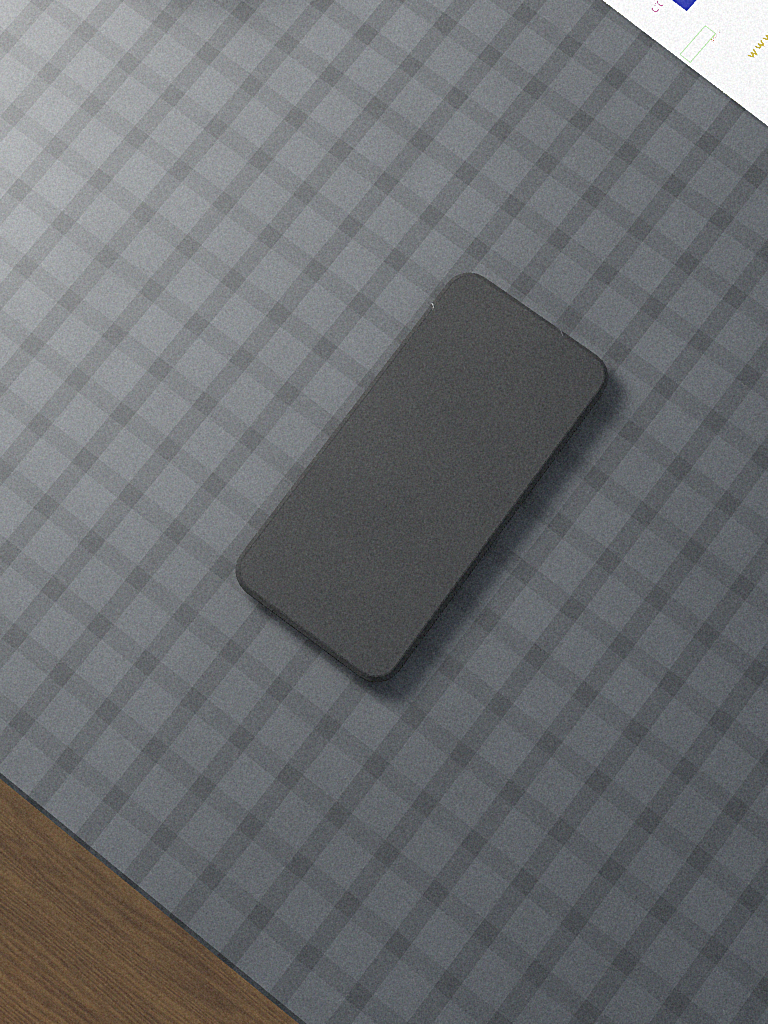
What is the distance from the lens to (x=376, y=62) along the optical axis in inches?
23.06

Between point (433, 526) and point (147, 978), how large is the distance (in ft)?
2.625

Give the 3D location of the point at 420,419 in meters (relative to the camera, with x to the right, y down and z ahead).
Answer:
(0.013, -0.034, 0.551)

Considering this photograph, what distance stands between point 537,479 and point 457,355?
5.4 centimetres

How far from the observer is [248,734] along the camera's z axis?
54.0 centimetres

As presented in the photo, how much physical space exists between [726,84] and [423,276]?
139 mm

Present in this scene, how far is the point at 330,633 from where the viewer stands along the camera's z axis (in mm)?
538

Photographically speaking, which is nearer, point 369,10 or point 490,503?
point 490,503

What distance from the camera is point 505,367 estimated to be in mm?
555

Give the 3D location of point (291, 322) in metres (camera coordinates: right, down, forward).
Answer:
(-0.034, -0.071, 0.567)

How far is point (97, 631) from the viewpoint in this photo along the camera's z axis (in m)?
0.548

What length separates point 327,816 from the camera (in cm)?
53.4

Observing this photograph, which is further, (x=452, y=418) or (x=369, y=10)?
(x=369, y=10)

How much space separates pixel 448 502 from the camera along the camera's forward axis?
0.546m

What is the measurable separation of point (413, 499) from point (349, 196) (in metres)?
0.121

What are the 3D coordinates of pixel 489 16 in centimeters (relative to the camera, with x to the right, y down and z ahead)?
(4.1, -19.2, 58.9)

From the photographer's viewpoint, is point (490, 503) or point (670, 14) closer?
point (490, 503)

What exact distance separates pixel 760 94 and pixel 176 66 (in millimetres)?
224

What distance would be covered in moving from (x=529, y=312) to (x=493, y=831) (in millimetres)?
187

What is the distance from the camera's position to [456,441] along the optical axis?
0.550 m

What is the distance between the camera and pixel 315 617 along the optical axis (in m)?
0.539
